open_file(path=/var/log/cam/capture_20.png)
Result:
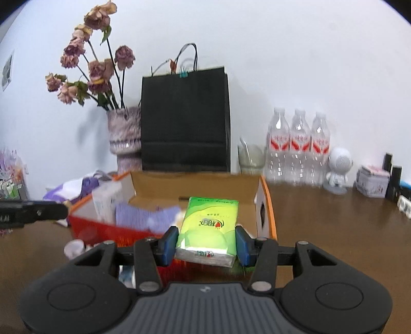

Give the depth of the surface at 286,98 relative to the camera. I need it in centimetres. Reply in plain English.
The depth is 48 cm.

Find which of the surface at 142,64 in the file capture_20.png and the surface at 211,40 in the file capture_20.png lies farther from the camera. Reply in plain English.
The farther one is the surface at 142,64 in the file capture_20.png.

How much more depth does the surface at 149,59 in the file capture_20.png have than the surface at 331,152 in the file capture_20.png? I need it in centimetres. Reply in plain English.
7 cm more distance.

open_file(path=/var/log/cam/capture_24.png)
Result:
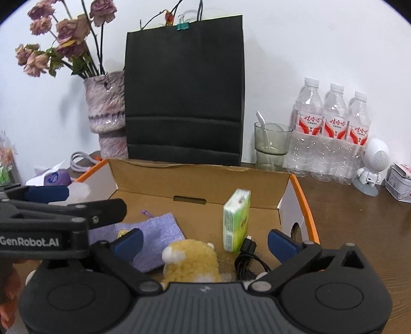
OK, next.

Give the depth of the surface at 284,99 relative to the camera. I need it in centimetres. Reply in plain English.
I'd say 38 cm.

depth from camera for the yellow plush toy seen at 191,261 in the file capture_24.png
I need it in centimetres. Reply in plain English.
I'd say 16 cm.

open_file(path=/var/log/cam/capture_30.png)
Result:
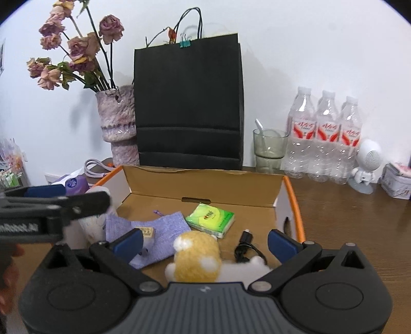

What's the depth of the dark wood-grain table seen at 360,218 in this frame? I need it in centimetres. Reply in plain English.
Maybe 29 cm.

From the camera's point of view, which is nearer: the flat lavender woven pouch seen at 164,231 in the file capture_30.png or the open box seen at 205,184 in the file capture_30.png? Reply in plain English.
Looks like the flat lavender woven pouch.

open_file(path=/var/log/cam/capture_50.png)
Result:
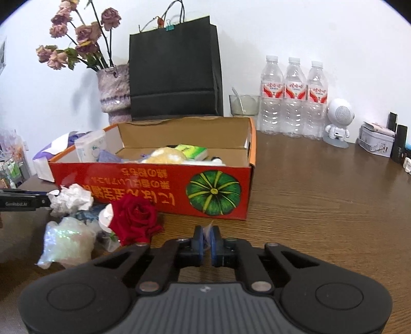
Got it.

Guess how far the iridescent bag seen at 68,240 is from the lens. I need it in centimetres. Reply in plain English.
Estimated at 13 cm.

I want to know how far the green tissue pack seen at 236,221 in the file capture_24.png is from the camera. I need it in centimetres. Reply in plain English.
About 21 cm from the camera.

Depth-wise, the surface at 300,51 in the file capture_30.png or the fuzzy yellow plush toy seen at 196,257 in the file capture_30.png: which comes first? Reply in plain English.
Should be the fuzzy yellow plush toy seen at 196,257 in the file capture_30.png.

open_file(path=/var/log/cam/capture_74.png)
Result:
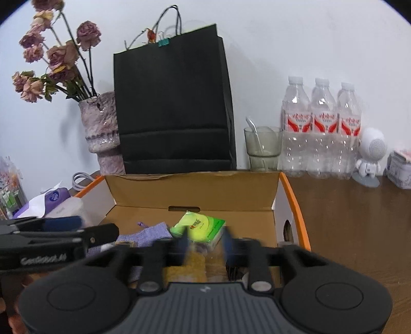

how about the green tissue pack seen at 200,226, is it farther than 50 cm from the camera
No

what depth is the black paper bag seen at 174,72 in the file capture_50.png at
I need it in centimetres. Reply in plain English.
Around 42 cm.

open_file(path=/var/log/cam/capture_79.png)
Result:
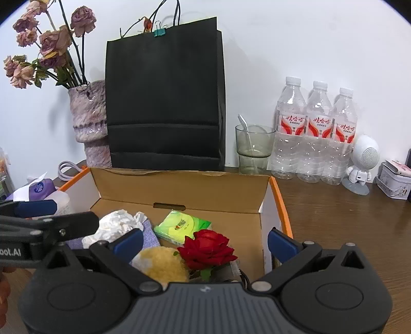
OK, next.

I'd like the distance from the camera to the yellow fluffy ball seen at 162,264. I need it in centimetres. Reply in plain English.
Around 16 cm.

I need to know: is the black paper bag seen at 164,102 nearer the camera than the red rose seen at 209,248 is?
No

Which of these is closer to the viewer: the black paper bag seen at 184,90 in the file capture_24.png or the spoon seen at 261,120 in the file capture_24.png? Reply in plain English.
That would be the black paper bag.

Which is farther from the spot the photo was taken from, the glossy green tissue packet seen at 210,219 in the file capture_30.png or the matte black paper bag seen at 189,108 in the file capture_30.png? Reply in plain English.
The matte black paper bag, by depth.

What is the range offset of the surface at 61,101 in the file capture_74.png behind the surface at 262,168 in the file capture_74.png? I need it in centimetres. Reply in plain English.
Estimated 14 cm.

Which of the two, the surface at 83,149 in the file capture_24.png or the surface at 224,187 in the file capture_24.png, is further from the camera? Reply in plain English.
The surface at 83,149 in the file capture_24.png is further.

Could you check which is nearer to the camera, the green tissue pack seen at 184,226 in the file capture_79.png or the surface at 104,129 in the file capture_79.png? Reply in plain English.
It's the green tissue pack seen at 184,226 in the file capture_79.png.

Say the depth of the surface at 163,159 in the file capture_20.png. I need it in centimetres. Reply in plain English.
The surface at 163,159 in the file capture_20.png sits about 53 cm away.

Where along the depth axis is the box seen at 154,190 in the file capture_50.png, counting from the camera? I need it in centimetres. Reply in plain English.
The box seen at 154,190 in the file capture_50.png sits about 21 cm away.

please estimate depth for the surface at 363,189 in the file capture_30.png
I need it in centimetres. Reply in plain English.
Maybe 37 cm.

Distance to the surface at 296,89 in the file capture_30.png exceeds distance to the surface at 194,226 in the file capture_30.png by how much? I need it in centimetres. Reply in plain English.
Approximately 9 cm.

